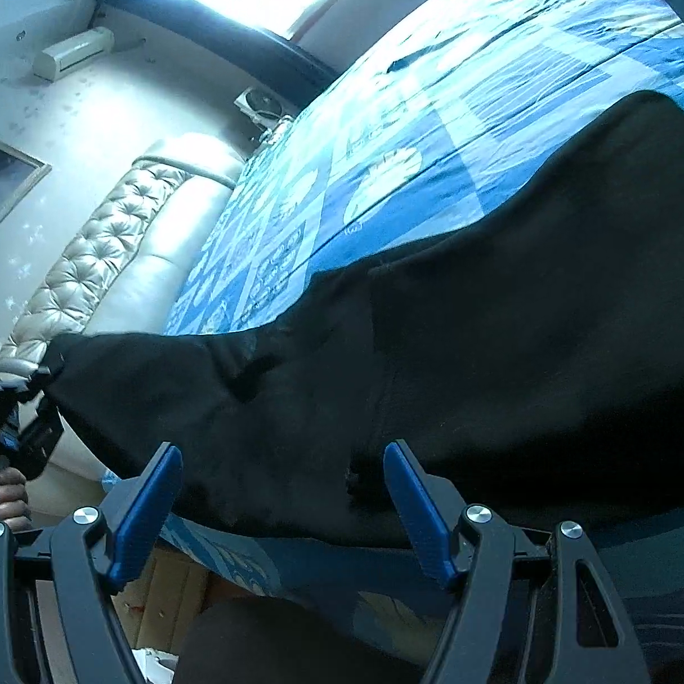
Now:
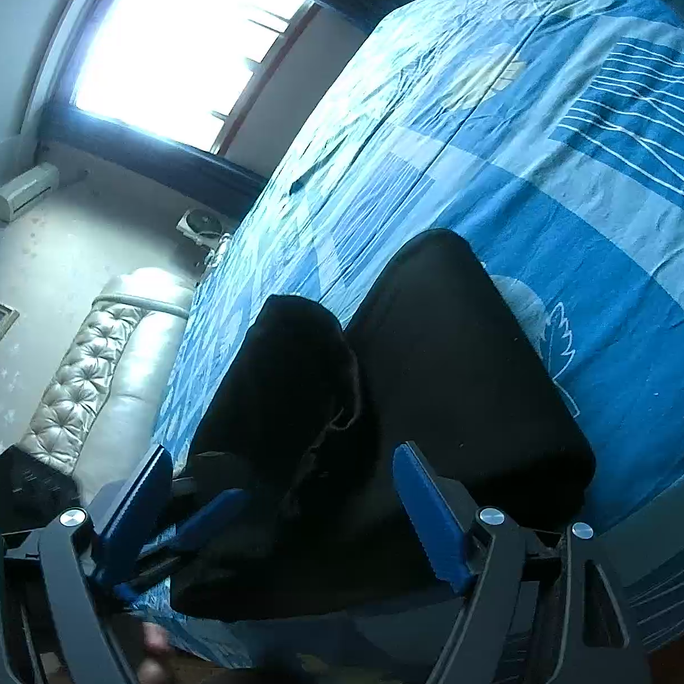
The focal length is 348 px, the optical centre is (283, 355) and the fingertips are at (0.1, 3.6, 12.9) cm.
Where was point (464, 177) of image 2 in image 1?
[650, 82]
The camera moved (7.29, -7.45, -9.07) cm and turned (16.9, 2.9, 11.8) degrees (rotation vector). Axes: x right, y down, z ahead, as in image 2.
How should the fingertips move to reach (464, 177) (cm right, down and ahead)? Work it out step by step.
In image 1: (650, 82)
Lens distortion: too large to triangulate
Depth ≈ 23.5 cm
Right of the camera ≈ 15.3 cm
Down from the camera ≈ -15.0 cm
From the fingertips = (right, down, depth) - fingertips = (15.3, -15.0, 23.5) - (0.1, 3.6, 12.9) = (15.2, -18.6, 10.6) cm
Between the fingers? no
